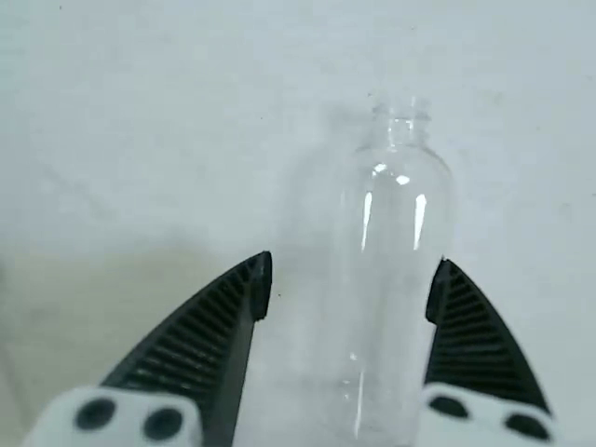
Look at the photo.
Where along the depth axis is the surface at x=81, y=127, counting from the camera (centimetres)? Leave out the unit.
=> 16.0
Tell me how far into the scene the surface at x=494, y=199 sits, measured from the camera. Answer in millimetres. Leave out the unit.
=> 184
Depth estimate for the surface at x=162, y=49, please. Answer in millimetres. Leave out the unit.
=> 163
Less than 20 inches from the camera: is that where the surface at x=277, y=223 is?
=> yes
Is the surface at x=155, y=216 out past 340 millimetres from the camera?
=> no
